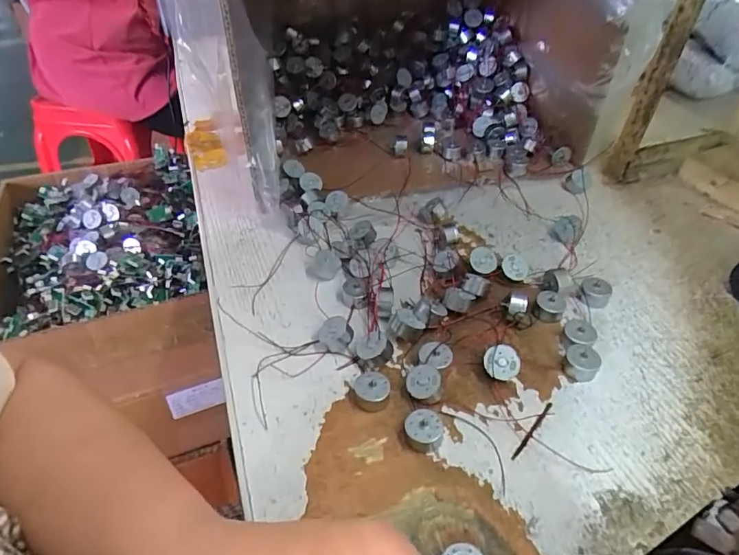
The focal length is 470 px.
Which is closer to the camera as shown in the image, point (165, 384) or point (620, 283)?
point (620, 283)

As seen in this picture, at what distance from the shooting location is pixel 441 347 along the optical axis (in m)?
0.333

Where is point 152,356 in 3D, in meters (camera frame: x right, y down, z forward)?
(-0.252, 0.092, 0.549)

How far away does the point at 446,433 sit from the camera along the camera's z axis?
30.0 centimetres

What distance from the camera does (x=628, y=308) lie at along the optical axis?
0.386 meters

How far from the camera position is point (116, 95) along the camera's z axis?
48.38 inches

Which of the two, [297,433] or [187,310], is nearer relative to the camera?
[297,433]

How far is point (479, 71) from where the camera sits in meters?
0.594

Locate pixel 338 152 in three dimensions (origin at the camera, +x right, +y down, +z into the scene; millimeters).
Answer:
(-36, -146, 551)

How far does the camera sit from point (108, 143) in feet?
4.421

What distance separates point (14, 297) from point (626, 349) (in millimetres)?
735

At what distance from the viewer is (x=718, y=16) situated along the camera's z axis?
27.35 inches

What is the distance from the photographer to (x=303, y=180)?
0.478 meters

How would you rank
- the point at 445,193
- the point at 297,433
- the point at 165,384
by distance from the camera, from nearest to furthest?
the point at 297,433
the point at 445,193
the point at 165,384

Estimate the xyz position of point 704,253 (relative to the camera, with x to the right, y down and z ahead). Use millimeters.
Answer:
(320, -23, 452)

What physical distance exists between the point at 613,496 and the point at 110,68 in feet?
4.532

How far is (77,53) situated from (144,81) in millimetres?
195

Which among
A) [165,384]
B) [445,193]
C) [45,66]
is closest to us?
[445,193]

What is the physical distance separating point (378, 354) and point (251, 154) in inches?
8.57

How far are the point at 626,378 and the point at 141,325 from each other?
0.472 m

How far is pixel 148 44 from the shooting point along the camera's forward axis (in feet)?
4.008

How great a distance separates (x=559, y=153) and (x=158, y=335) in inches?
19.48

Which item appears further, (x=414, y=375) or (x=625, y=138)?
(x=625, y=138)
